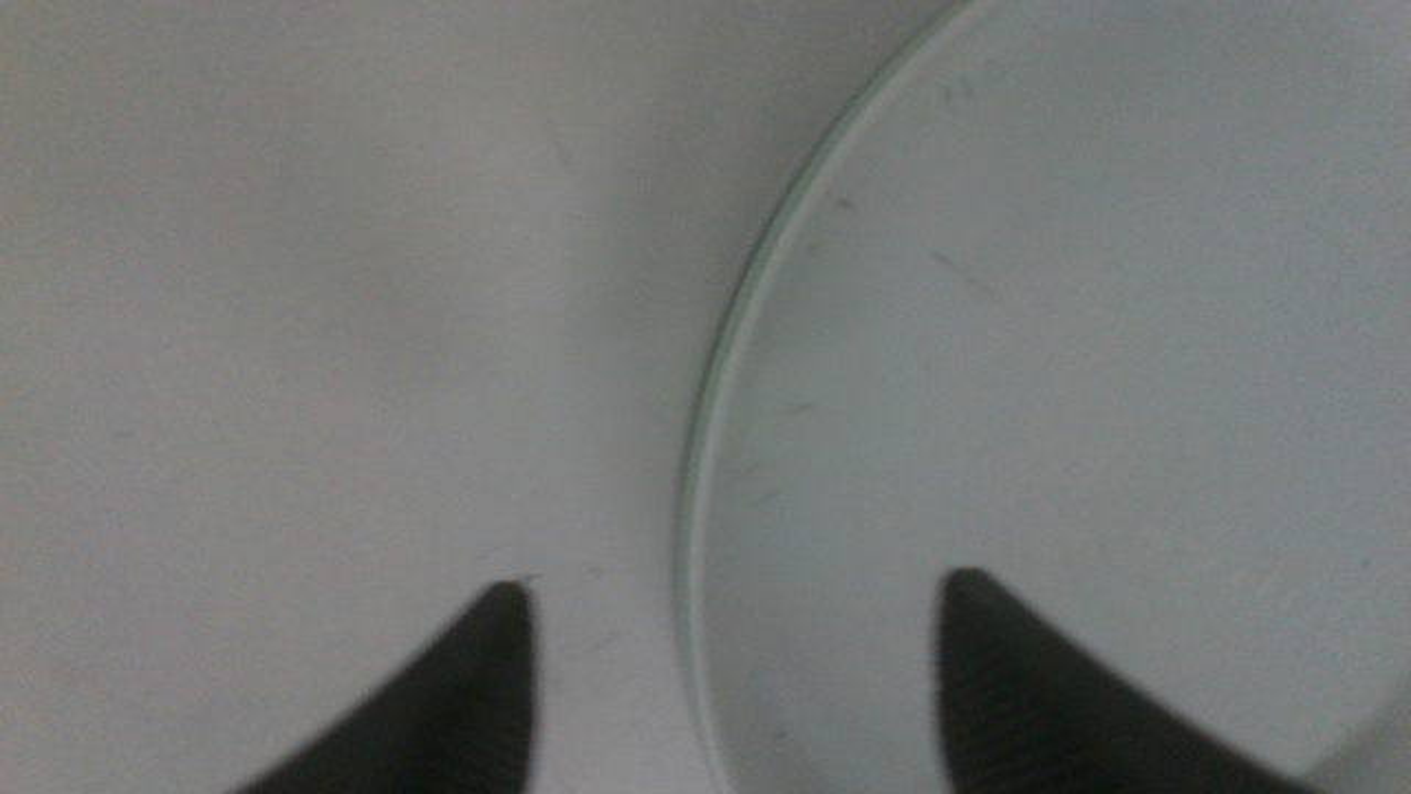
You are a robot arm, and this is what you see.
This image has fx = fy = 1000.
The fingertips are 5 cm off the table.
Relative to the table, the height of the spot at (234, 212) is 0 cm.
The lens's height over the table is 16 cm.
